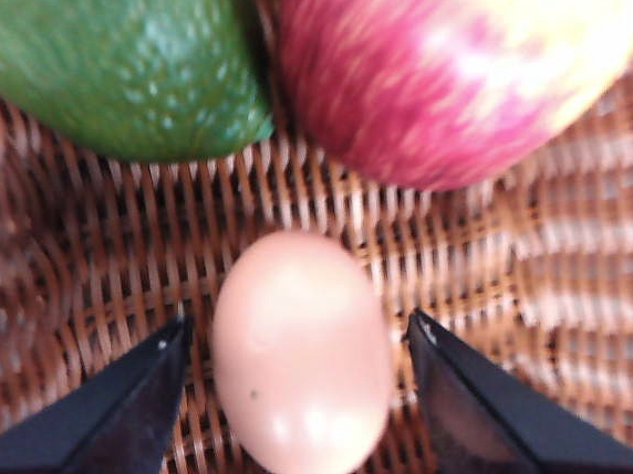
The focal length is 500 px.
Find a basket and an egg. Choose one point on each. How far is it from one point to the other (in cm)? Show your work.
Basket: at (73, 250), depth ≈ 13.8 cm
Egg: at (302, 357), depth ≈ 10.8 cm
Gap in the image plane ≈ 6.6 cm
Depth gap = 13.8 - 10.8 = 3.0 cm
Total distance = √(gap in the image plane² + depth gap²) = √(6.6² + 3.0²) = 7.2 cm
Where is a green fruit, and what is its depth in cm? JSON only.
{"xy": [127, 43], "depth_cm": 9.2}
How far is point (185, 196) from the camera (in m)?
0.143
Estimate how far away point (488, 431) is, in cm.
8.3
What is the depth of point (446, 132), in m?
0.090
